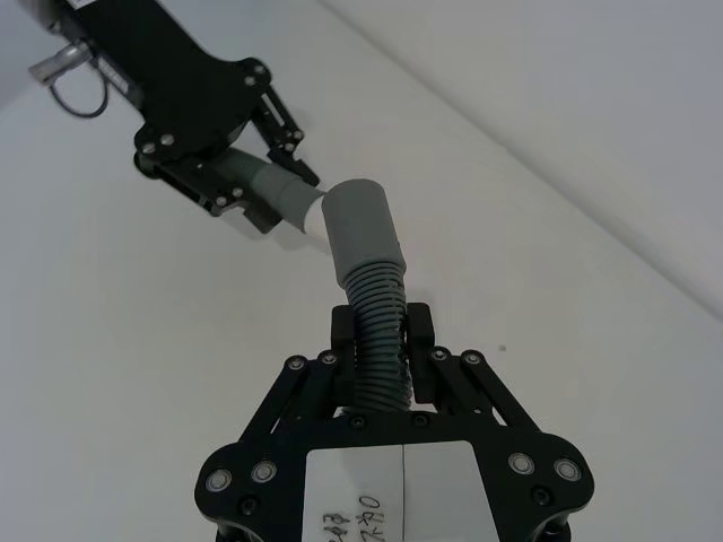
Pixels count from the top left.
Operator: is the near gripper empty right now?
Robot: no, it has something clamped between its fingers.
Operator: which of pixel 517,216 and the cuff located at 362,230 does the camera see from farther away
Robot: It's pixel 517,216.
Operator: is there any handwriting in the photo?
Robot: yes, near the bottom
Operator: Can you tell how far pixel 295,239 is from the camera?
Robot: About 31.8 centimeters.
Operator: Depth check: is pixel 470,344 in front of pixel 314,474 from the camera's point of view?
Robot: no
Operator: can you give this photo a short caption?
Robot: two black robot grippers hold grey tube pieces close together over a pale surface.
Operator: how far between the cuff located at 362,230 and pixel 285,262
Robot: I'd say 14.3 centimeters.
